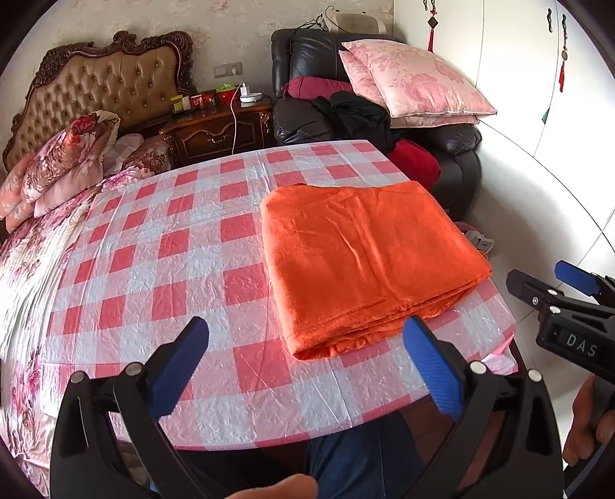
[request] Quick one: the spot at 175,198 or the dark nightstand near 219,131, which is farther out from the camera?
[reply] the dark nightstand near 219,131
[request] Given the orange pants near 365,253 and the red-and-white checked table near 173,246, return the one farther from the camera.
[reply] the red-and-white checked table
[request] For this image, determine the depth of the spot at 252,332. Answer in cm. Say it as you would aloud.
[reply] twenty-seven centimetres
[request] Which is the closer of the two, the spot at 474,184 or the spot at 311,371?
[reply] the spot at 311,371
[request] Could you estimate how far the spot at 327,270 is from the camera, in cm? Say it as you would aloud.
[reply] twenty-nine centimetres
